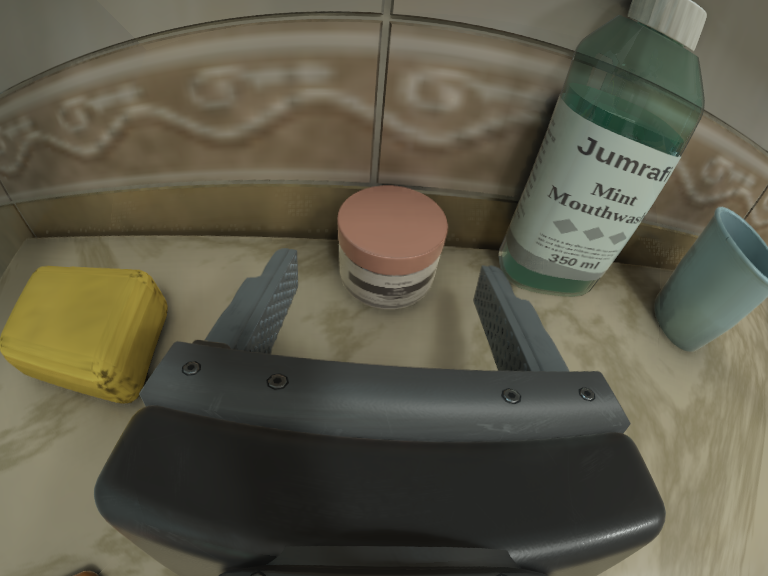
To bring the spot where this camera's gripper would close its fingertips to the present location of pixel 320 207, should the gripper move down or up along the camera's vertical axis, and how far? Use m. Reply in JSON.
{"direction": "up", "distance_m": 0.045}

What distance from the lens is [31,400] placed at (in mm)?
132

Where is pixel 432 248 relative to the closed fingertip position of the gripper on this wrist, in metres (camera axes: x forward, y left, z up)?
(0.003, -0.021, 0.013)

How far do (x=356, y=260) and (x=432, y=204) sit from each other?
0.054 m

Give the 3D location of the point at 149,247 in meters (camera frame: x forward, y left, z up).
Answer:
(0.213, 0.169, 0.029)

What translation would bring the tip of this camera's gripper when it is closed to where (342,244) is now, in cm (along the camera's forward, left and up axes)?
(1.1, 2.3, 1.6)

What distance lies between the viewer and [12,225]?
0.203m

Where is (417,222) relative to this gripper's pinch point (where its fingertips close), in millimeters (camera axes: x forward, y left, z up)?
(13, -15, 28)

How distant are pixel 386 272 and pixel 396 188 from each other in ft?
0.181

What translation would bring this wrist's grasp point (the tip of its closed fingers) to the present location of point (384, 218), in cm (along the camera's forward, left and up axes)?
(1.3, 0.2, 3.0)

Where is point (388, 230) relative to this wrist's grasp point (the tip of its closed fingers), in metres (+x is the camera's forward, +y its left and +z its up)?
(0.008, 0.000, 0.023)

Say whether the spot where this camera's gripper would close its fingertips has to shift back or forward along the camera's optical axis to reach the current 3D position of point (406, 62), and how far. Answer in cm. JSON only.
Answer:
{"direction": "back", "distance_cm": 2.2}

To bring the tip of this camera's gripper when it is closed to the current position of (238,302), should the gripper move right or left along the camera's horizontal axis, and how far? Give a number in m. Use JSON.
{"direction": "left", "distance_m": 0.053}

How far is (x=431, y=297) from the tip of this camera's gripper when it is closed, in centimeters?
5.0

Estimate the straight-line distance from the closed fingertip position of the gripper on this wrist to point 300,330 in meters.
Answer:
0.059

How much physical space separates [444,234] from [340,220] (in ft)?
0.173

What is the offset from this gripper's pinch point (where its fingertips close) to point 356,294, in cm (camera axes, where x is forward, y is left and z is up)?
(2.9, 1.7, -0.9)

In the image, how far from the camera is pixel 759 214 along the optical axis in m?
0.186

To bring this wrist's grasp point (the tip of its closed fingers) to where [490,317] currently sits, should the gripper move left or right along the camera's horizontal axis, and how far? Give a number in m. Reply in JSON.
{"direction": "right", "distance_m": 0.042}

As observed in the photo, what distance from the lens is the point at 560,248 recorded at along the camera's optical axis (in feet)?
0.584
